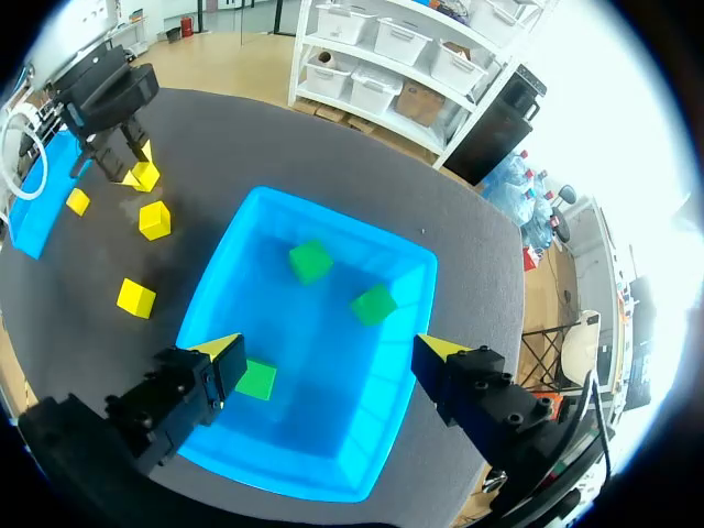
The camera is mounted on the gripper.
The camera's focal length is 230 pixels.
how much farther the surface at (x=336, y=117) is than the surface at (x=279, y=155): 1045mm
depth order the surface at (x=166, y=133) vs the surface at (x=275, y=198) - farther: The surface at (x=166, y=133)
proximity winner the surface at (x=395, y=113) vs the surface at (x=259, y=345): The surface at (x=259, y=345)
Distance (the surface at (x=259, y=345), the surface at (x=166, y=133)): 361mm
distance camera to the surface at (x=409, y=339): 167mm
